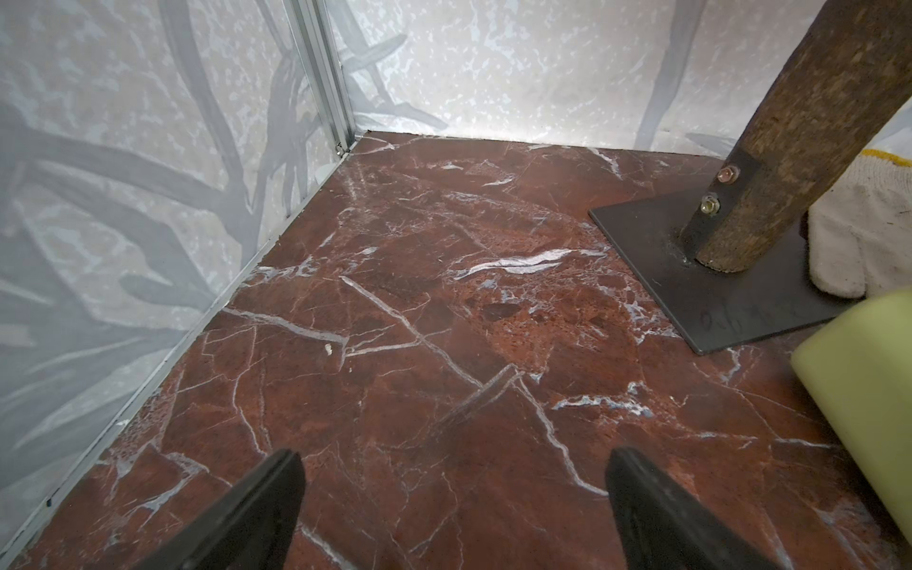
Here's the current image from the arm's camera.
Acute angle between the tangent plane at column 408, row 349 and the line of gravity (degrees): 90 degrees
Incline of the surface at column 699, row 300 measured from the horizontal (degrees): 2 degrees
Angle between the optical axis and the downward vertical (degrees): 41 degrees
